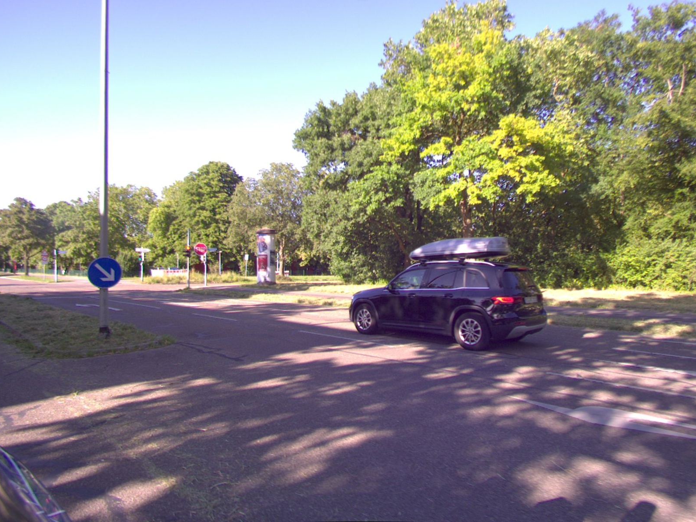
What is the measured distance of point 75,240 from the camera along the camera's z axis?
65213 mm

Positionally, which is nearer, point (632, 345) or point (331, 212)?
point (632, 345)

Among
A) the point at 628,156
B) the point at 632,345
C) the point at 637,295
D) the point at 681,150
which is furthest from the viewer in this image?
the point at 628,156

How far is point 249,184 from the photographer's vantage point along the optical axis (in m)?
41.0

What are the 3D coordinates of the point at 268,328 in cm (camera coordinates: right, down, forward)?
(-199, 164, 1100)

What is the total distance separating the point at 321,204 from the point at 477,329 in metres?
17.6

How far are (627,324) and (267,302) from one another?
51.5 ft

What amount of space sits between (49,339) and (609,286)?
76.5ft

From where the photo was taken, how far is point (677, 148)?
20130 mm

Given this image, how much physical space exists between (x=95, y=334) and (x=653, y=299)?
1851 centimetres

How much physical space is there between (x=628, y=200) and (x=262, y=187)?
1152 inches

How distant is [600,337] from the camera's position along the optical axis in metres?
9.35

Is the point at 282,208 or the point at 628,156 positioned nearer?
the point at 628,156

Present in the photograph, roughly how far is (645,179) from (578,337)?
1880 centimetres

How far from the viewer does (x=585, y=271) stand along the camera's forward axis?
24658mm

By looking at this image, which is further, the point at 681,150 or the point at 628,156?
the point at 628,156

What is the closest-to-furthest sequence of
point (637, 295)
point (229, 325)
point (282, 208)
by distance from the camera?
point (229, 325)
point (637, 295)
point (282, 208)

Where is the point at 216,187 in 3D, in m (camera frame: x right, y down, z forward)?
(-19.83, -10.80, 66.33)

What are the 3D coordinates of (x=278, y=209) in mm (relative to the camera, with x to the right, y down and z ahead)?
(-6298, -4563, 39820)

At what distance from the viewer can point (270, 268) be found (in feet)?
106

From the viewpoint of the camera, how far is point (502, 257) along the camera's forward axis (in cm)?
871

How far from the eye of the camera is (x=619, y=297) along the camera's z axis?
17140mm

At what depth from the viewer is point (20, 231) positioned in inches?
2543
